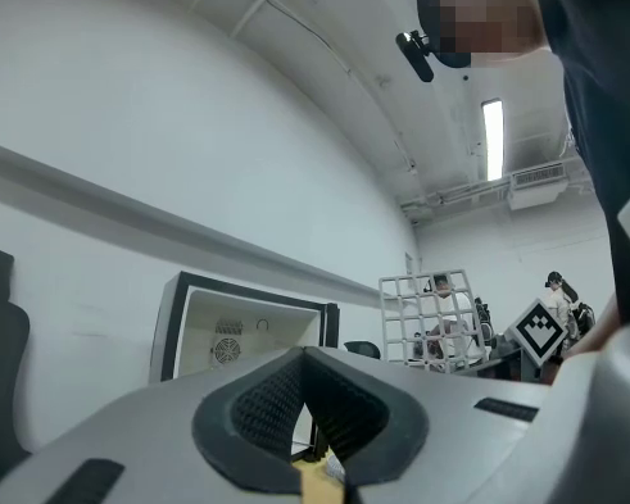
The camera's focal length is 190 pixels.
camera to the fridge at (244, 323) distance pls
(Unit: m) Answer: About 0.583 metres.
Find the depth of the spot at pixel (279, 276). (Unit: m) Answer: About 1.108 metres.
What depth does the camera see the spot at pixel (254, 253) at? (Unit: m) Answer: About 0.954 metres.
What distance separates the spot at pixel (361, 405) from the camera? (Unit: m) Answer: About 0.064 metres.
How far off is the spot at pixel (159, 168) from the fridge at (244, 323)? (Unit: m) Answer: About 0.664 metres.
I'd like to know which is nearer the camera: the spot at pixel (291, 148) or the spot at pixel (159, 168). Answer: The spot at pixel (159, 168).
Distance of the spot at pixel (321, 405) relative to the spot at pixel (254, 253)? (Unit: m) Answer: About 0.926 metres.
